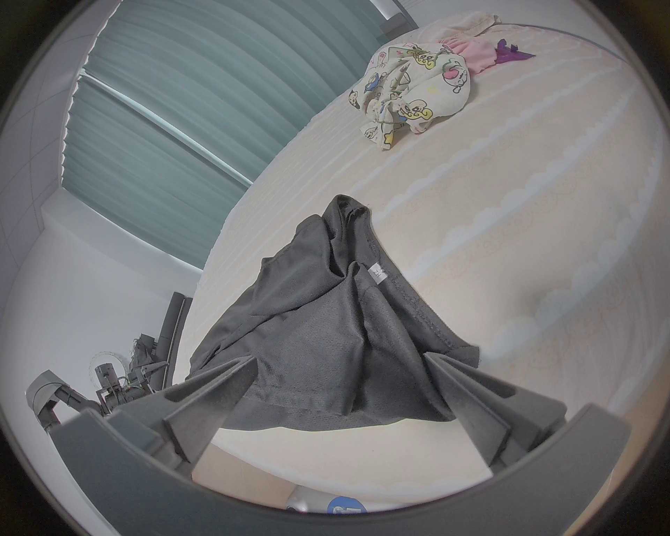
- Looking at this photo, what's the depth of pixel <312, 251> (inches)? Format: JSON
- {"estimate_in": 7.6}
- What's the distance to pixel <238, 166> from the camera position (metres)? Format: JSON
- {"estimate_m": 1.376}
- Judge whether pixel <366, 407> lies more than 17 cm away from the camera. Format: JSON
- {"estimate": false}
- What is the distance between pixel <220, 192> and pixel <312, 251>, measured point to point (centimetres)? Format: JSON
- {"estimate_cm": 187.5}
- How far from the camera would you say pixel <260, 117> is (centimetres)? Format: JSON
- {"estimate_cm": 109.9}
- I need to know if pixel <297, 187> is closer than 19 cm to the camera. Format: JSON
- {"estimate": false}
